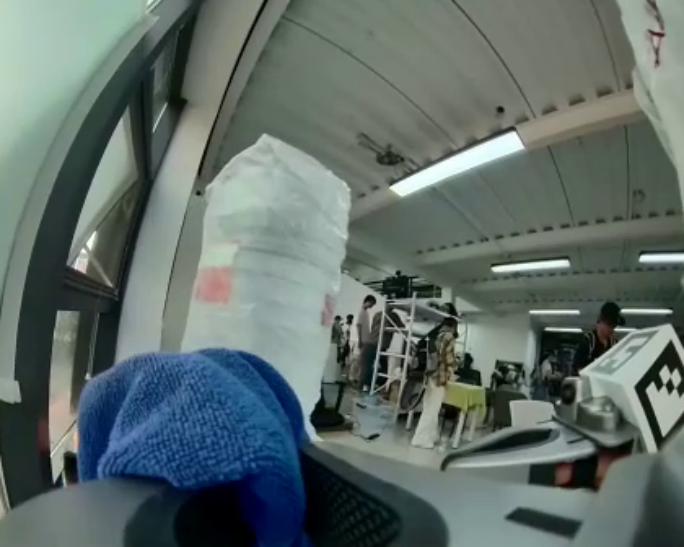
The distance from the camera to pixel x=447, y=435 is 9.3 ft.
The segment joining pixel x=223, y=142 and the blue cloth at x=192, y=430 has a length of 9.6 ft.
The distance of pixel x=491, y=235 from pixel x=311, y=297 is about 13.0 ft.
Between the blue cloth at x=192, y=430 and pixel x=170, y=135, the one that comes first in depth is the blue cloth at x=192, y=430.
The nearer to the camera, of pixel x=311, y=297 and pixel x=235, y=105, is pixel x=311, y=297.
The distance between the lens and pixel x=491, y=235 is 11.7 ft.
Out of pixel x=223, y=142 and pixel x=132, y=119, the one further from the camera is pixel x=223, y=142.
